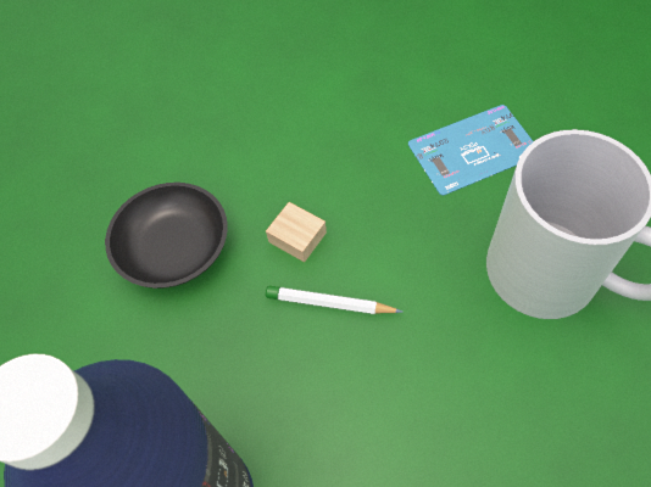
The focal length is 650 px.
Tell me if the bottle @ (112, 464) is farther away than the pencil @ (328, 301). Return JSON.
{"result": false}

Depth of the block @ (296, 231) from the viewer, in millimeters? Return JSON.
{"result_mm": 436}

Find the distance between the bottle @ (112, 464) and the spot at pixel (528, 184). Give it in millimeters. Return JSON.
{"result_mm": 286}

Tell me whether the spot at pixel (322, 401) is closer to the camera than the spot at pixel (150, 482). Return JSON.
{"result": false}

